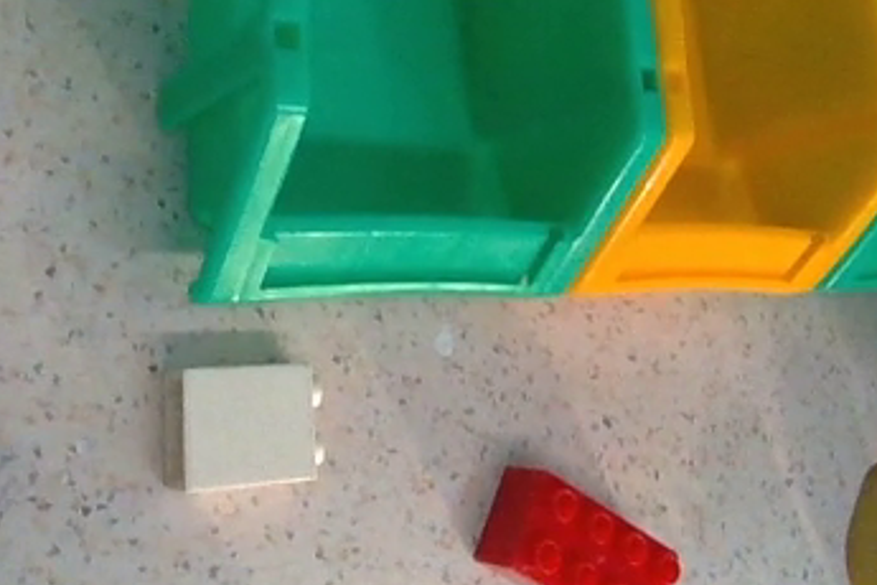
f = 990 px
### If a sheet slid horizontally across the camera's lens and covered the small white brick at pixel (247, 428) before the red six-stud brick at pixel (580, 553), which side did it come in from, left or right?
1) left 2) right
1

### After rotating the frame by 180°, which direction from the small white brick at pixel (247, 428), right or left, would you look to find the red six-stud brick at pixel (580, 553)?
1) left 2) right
1

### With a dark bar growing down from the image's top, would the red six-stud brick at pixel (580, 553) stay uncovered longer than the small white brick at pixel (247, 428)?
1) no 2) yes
2

